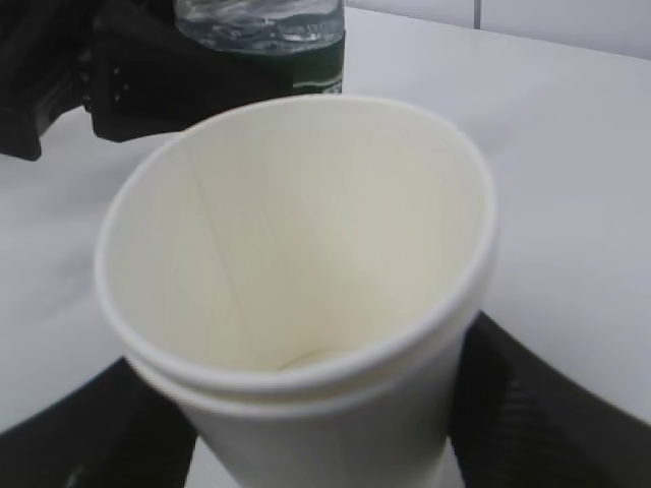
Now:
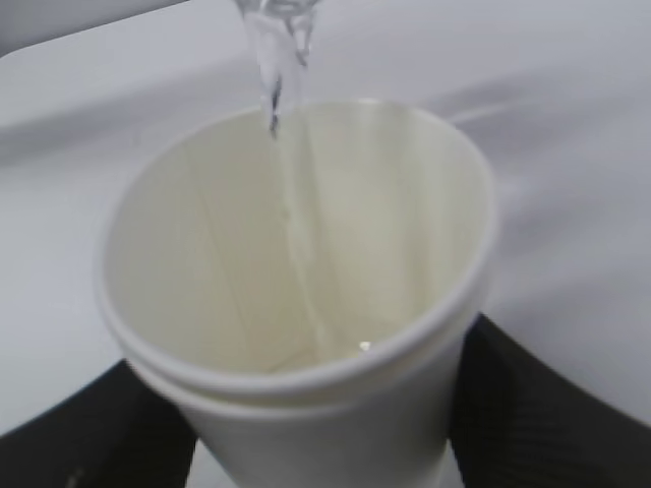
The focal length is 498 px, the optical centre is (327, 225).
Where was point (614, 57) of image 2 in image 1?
[377, 66]
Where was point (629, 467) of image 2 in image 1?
on the gripper
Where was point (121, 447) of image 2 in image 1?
on the gripper
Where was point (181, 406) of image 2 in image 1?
on the gripper
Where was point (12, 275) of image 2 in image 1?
out of view
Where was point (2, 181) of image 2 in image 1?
out of view
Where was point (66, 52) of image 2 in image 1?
out of view
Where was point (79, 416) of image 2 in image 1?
on the gripper
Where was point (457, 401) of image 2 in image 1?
on the gripper
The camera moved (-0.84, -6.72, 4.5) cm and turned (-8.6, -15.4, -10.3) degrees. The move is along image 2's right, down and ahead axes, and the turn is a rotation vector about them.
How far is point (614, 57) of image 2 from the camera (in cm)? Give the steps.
Same point in image 1: (377, 66)
Lens distortion: small
Corrected for the turn = (377, 66) rotated by (8.6, 15.4, 10.3) degrees = (567, -11)
Disparity in y = -11 - 57 = -68 px
Pixels from centre = -11 - 225 = -236 px
Depth = (focal length * move down - pixels from centre * move ahead) / disparity = (498 * (-6.72) - (-236) * 4.5) / (-68) = (-3346.56 - (-1062)) / (-68) = -2284.56 / (-68) = 33.6 cm
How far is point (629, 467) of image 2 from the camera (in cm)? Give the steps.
Same point in image 1: it moves with the camera, so can't triangulate
Estimated depth: about 5.8 cm
